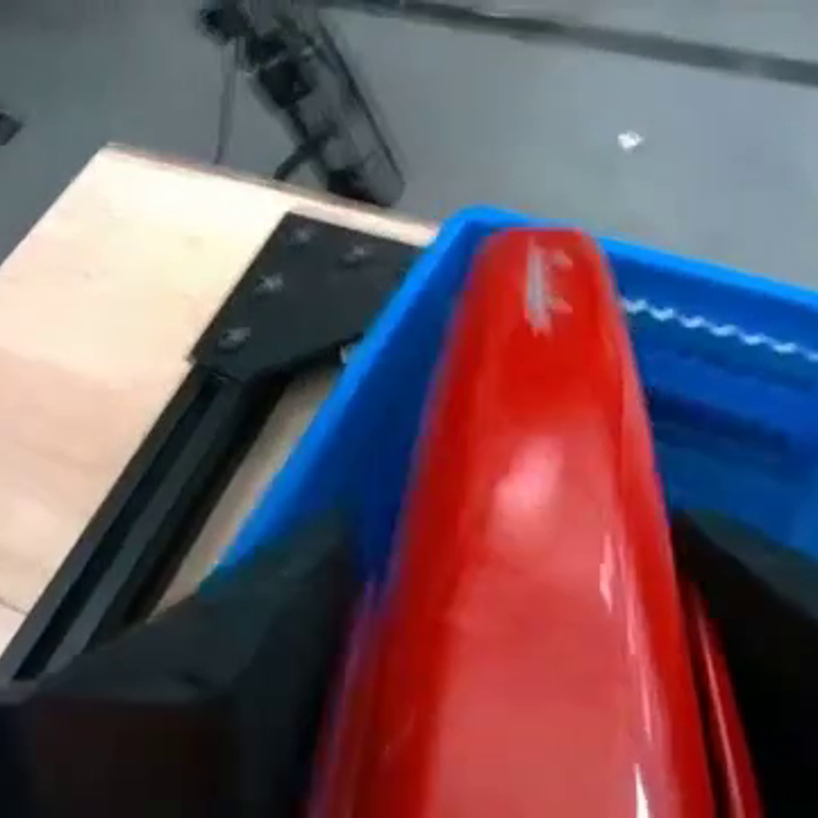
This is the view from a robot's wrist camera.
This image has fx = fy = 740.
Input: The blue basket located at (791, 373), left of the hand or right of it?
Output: right
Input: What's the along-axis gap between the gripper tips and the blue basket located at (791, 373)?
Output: 6.0 cm
